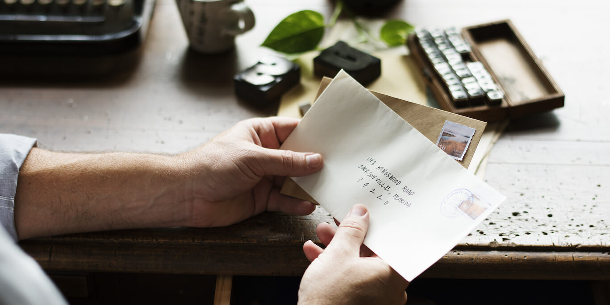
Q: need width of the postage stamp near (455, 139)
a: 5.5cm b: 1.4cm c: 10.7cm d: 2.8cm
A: d: 2.8cm
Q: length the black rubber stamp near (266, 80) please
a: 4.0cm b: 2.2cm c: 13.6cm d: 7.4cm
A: d: 7.4cm
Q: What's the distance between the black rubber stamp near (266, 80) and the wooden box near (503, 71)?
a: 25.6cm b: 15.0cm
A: a: 25.6cm
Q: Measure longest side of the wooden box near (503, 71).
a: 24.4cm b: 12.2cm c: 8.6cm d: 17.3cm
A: d: 17.3cm
